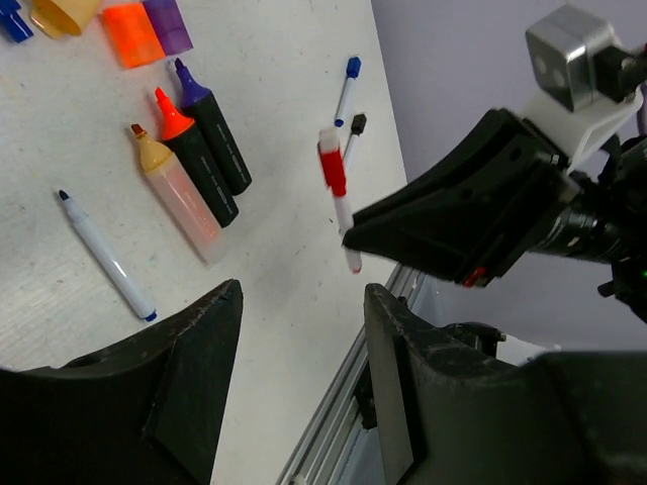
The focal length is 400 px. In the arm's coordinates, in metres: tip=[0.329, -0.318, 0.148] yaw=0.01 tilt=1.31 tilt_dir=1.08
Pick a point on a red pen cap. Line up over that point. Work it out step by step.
Red pen cap: at (331, 157)
Where the gripper would land: (95, 291)
Offset right in the image ~ 0.048 m
Offset up in the image ~ 0.070 m
Image right, in the arm's axes = (cos(yaw), sin(yaw)) = (cos(0.01), sin(0.01)) = (1.000, 0.010)
Image up, in the arm's axes = (-sin(yaw), cos(yaw)) = (-0.010, 1.000)
Move = offset right * image right + offset up * image up = 0.048 * (1.000, 0.010) + 0.070 * (-0.010, 1.000) = (0.047, 0.070) m
New position = tip + move = (0.329, -0.318) + (0.047, 0.070) = (0.376, -0.248) m
Distance to move = sqrt(0.047**2 + 0.070**2) = 0.084 m
Lined up before the move (within 0.02 m)? 0.084 >= 0.02, so no
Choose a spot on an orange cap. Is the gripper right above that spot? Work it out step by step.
Orange cap: at (137, 45)
Where the gripper would land: (95, 291)
Offset right in the image ~ 0.002 m
Offset up in the image ~ 0.140 m
Image right, in the arm's axes = (cos(yaw), sin(yaw)) = (cos(0.01), sin(0.01)) = (1.000, 0.010)
Image up, in the arm's axes = (-sin(yaw), cos(yaw)) = (-0.010, 1.000)
Move = offset right * image right + offset up * image up = 0.002 * (1.000, 0.010) + 0.140 * (-0.010, 1.000) = (0.001, 0.140) m
New position = tip + move = (0.329, -0.318) + (0.001, 0.140) = (0.330, -0.178) m
Distance to move = sqrt(0.001**2 + 0.140**2) = 0.140 m
Lined up (within 0.02 m)? 0.140 >= 0.02, so no
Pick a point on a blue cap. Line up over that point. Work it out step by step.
Blue cap: at (354, 66)
Where the gripper would land: (95, 291)
Offset right in the image ~ 0.287 m
Offset up in the image ~ 0.278 m
Image right, in the arm's axes = (cos(yaw), sin(yaw)) = (cos(0.01), sin(0.01)) = (1.000, 0.010)
Image up, in the arm's axes = (-sin(yaw), cos(yaw)) = (-0.010, 1.000)
Move = offset right * image right + offset up * image up = 0.287 * (1.000, 0.010) + 0.278 * (-0.010, 1.000) = (0.284, 0.281) m
New position = tip + move = (0.329, -0.318) + (0.284, 0.281) = (0.613, -0.037) m
Distance to move = sqrt(0.284**2 + 0.281**2) = 0.400 m
Lined up before the move (within 0.02 m)? 0.400 >= 0.02, so no
